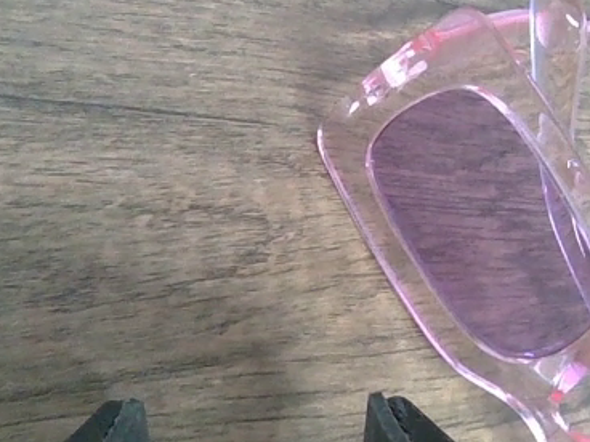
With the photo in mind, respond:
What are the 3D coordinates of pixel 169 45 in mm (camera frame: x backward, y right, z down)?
(-126, -26, -36)

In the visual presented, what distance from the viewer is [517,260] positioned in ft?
0.495

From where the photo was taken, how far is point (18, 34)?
0.366 ft

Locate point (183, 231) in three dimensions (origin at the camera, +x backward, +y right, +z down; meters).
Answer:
(-0.114, -0.021, 0.002)

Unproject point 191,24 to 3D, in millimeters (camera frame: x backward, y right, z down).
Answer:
(-130, -22, -41)

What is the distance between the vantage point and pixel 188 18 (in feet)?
0.427

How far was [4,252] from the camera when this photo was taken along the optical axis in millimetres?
99

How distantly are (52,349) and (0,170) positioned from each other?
1.24 inches

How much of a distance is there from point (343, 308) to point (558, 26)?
0.120 meters

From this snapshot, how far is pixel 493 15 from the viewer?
0.581 ft

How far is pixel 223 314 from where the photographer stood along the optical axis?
0.113 m

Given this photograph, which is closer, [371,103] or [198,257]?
[198,257]

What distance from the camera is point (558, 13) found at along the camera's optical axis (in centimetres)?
19.1

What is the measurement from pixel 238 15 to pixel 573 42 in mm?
108

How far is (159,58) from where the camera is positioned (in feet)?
0.406

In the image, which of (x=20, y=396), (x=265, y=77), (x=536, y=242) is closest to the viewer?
(x=20, y=396)

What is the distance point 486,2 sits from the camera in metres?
0.178

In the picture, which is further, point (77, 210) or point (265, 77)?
point (265, 77)

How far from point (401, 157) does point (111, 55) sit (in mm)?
67

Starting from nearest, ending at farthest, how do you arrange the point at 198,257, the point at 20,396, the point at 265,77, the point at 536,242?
the point at 20,396 < the point at 198,257 < the point at 265,77 < the point at 536,242

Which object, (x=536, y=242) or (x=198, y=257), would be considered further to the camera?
(x=536, y=242)
